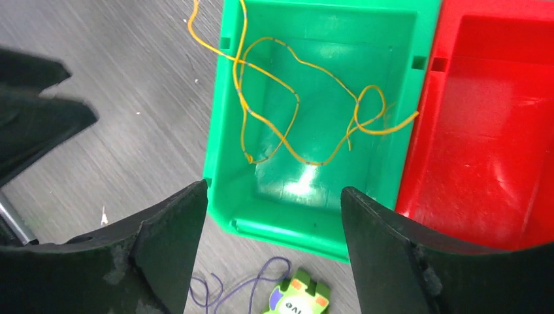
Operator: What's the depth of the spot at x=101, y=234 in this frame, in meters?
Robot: About 0.080 meters from the camera.
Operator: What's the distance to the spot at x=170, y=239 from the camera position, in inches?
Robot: I'd estimate 3.9 inches.
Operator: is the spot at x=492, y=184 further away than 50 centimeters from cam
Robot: No
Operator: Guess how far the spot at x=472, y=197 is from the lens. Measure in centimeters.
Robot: 22.0 centimeters.
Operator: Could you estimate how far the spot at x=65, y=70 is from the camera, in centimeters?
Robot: 19.7 centimeters or so.
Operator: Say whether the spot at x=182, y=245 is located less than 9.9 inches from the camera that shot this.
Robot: Yes
